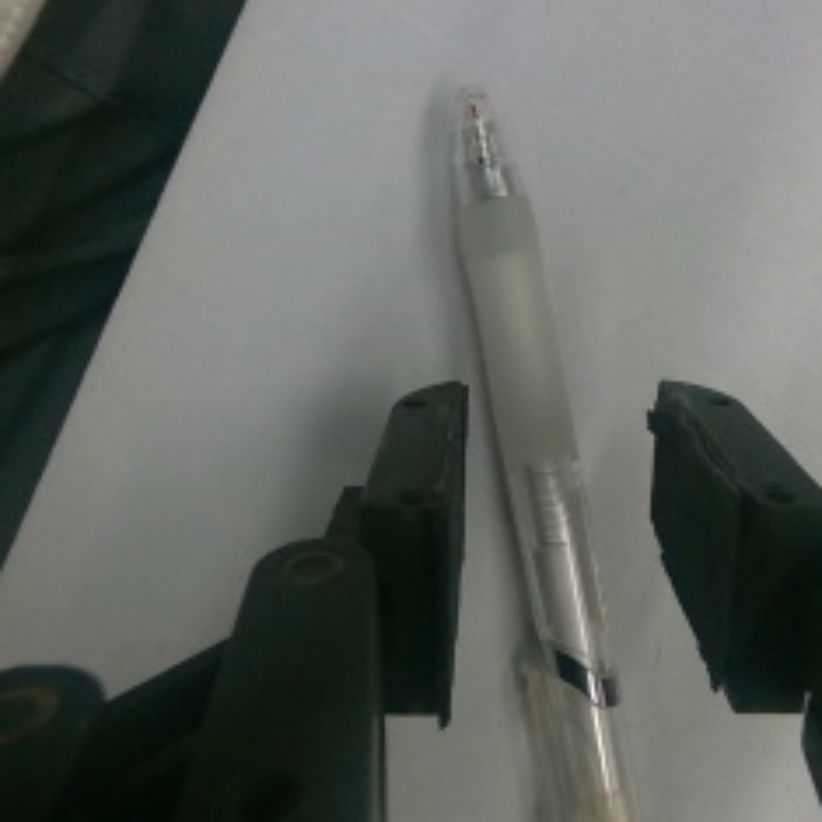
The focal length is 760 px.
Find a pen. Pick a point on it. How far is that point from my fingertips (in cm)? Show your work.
Where the fingertips would meet: at (555, 445), depth ≈ 11.2 cm
Pen: at (571, 676), depth ≈ 12.3 cm
Ahead = object depth - fingertip depth = 12.3 - 11.2 = 1.1 cm
Right of the fingertips ≈ 0.4 cm
Down from the fingertips ≈ 3.8 cm
Straight-line distance = sqrt(ahead^2 + right^2 + down^2) = sqrt(1.1^2 + 0.4^2 + 3.8^2) = 4.0 cm
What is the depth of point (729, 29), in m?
0.127
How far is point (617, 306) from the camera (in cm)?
12.7
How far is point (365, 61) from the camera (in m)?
0.111
